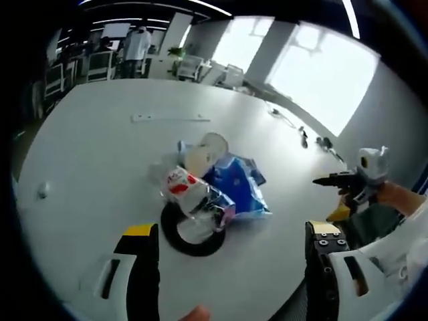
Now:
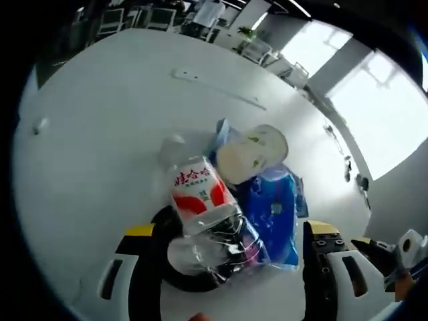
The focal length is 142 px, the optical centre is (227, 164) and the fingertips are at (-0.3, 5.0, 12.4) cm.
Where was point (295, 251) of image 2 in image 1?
[259, 201]
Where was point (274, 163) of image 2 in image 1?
[222, 155]
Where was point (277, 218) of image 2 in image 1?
[239, 187]
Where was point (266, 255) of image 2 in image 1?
[239, 209]
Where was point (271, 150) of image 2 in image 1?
[215, 147]
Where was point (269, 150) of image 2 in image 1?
[213, 148]
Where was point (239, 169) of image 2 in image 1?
[199, 166]
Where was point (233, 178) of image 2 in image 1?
[198, 173]
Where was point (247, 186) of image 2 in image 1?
[211, 176]
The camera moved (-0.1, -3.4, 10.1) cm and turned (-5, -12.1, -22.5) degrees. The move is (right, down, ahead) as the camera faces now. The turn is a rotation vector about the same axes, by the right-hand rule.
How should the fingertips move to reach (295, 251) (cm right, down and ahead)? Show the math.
In image 1: (259, 201)
Lens distortion: too large to triangulate
Estimated depth ≈ 14.2 cm
Right of the camera ≈ 8.8 cm
Down from the camera ≈ 11.1 cm
Offset = (right, down, depth) − fingertips = (8.8, 11.1, 14.2) − (-0.3, 5.0, 12.4) = (9.1, 6.1, 1.8) cm
Between the fingers? no
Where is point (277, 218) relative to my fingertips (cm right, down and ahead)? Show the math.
In image 1: (239, 187)
Lens distortion: too large to triangulate
Estimated depth ≈ 17.5 cm
Right of the camera ≈ 6.9 cm
Down from the camera ≈ 7.3 cm
Offset = (right, down, depth) − fingertips = (6.9, 7.3, 17.5) − (-0.3, 5.0, 12.4) = (7.2, 2.3, 5.1) cm
Between the fingers? no
